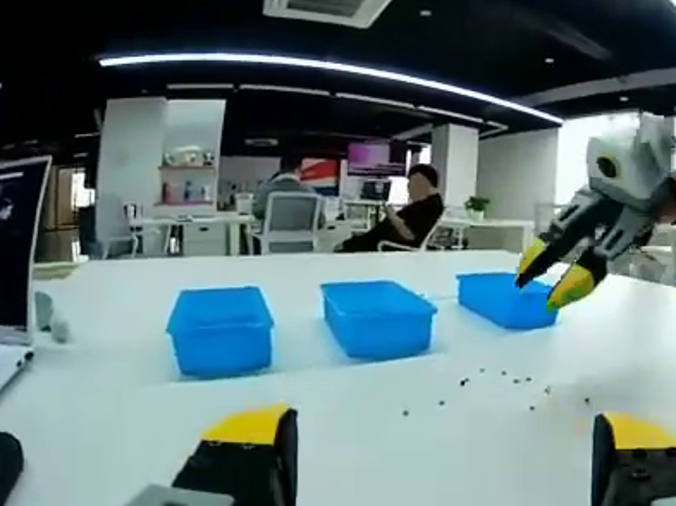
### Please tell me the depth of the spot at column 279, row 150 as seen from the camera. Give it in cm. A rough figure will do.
505 cm

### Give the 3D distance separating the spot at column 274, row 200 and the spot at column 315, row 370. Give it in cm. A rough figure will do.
249 cm

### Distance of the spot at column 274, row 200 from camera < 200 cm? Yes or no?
no

